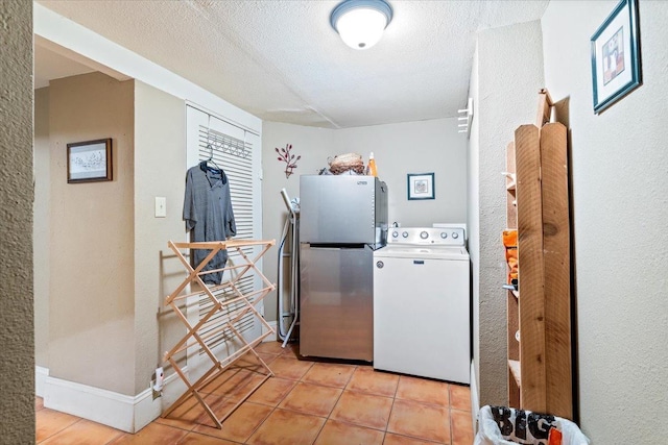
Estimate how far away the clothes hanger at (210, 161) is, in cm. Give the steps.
Edge pixels: (209, 143), (222, 174)
Actual size: about 25.6 cm
Size in the image = sqrt((222 - 209)^2 + (174 - 143)^2) = 34 px
Focal length: about 310 px
Depth = focal length * actual size / size in the image = 310 * 25.6 / 34 = 233.4 cm
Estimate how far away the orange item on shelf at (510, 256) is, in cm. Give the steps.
Edge pixels: (509, 229), (512, 284)
Actual size: about 22.3 cm
Size in the image = sqrt((512 - 509)^2 + (284 - 229)^2) = 55 px
Depth = focal length * actual size / size in the image = 310 * 22.3 / 55 = 125.7 cm
